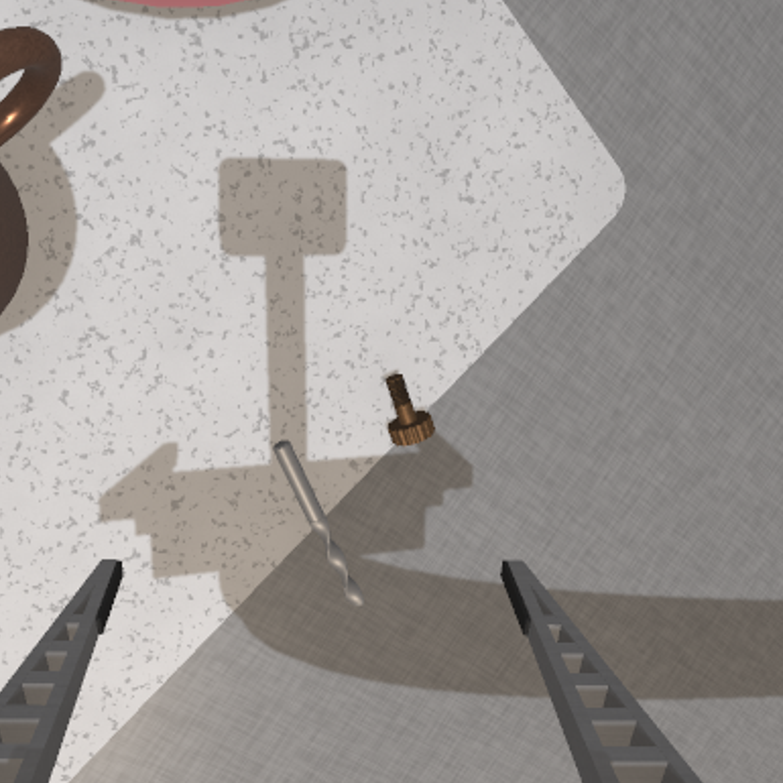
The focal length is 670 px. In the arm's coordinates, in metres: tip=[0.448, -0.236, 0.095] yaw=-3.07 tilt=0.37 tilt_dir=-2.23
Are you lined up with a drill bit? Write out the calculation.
Drill bit: pixel (316, 517)
Going straight down, the gripper lands at: (241, 447)
Offset right in the picture ≈ 0.030 m
Offset up in the picture ≈ -0.030 m
Picture right, in the arm's axes = (cos(yaw), sin(yaw)) = (cos(-3.07), sin(-3.07)) = (-0.997, -0.072)
Picture up, in the arm's axes = (-sin(yaw), cos(yaw)) = (0.072, -0.997)
Move = offset right · picture right + offset up · picture up = 0.030 · (-0.997, -0.072) + (-0.030) · (0.072, -0.997) = (-0.032, 0.028) m
Target = tip + move = (0.448, -0.236) + (-0.032, 0.028) = (0.416, -0.208) m
Distance to move = √((-0.032)² + 0.028²) = 0.043 m
Lined up (within 0.02 m)? 0.043 ≥ 0.02, so no
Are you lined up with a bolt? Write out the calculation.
Bolt: pixel (405, 417)
Going straight down, the gripper lands at: (241, 447)
Offset right in the picture ≈ 0.068 m
Offset up in the picture ≈ 0.012 m
Picture right, in the arm's axes = (cos(yaw), sin(yaw)) = (cos(-3.07), sin(-3.07)) = (-0.997, -0.072)
Picture up, in the arm's axes = (-sin(yaw), cos(yaw)) = (0.072, -0.997)
Move = offset right · picture right + offset up · picture up = 0.068 · (-0.997, -0.072) + 0.012 · (0.072, -0.997) = (-0.067, -0.017) m
Target = tip + move = (0.448, -0.236) + (-0.067, -0.017) = (0.381, -0.253) m
Distance to move = √((-0.067)² + (-0.017)²) = 0.069 m
Lined up (within 0.02 m)? 0.069 ≥ 0.02, so no
